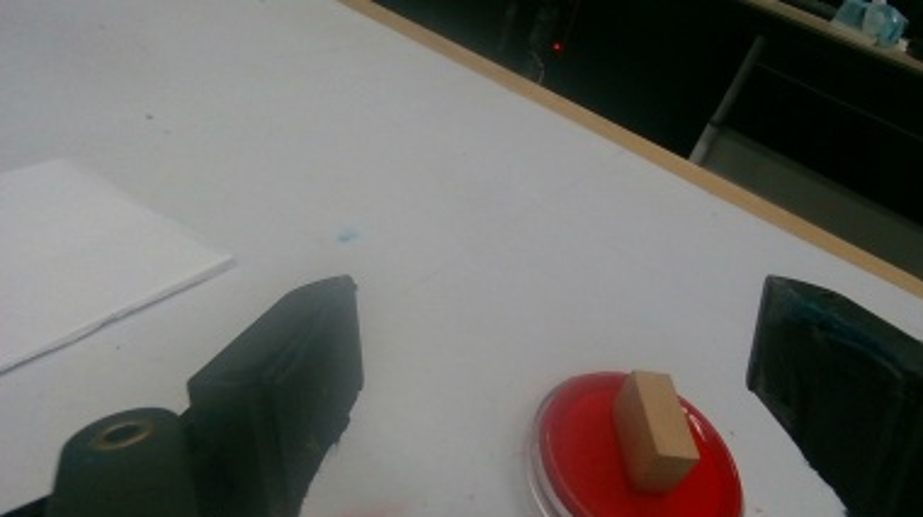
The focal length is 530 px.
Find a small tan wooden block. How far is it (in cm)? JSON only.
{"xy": [657, 440], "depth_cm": 16.4}
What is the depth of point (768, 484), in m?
0.213
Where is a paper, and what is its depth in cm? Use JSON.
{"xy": [98, 258], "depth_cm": 20.7}
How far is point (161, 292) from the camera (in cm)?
20.3
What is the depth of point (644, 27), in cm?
160.0
